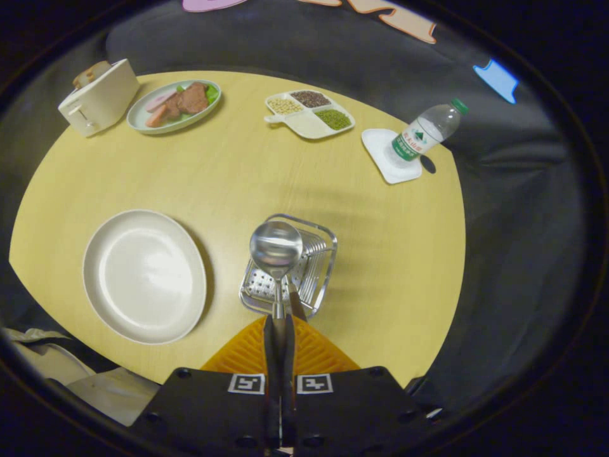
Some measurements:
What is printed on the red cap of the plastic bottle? The bottle's cap is green, not red.
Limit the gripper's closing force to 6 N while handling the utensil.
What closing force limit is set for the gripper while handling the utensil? The closing force limit is 6 N.
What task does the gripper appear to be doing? It seems to be moving a metal spoon or ladle at the metal utensil basket.
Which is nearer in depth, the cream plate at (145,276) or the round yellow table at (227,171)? The cream plate.
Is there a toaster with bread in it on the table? Yes, there is.
